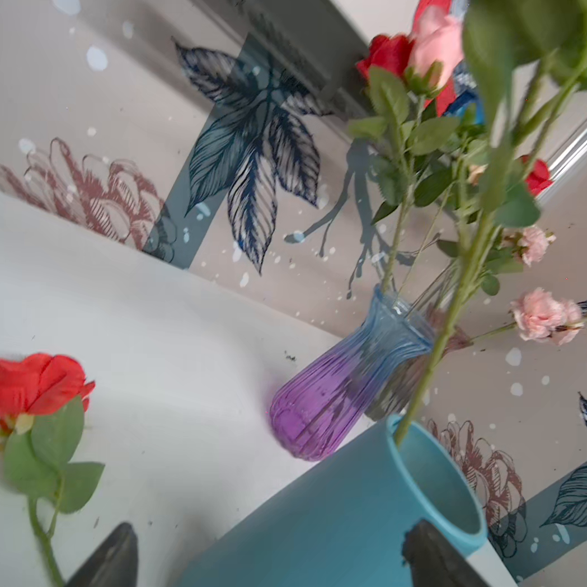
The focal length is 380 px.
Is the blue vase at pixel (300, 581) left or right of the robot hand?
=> right
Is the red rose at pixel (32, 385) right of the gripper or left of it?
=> left
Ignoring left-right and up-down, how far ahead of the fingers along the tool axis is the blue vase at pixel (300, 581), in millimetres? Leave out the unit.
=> 62
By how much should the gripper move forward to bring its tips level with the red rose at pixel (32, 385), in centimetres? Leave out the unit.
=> 17.9
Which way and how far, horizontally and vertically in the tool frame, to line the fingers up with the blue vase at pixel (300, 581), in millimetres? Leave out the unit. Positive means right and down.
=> [18, 121]
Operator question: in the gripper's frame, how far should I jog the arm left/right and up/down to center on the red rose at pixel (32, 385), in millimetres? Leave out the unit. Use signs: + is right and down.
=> [-179, 82]
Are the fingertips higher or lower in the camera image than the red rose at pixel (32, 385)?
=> lower
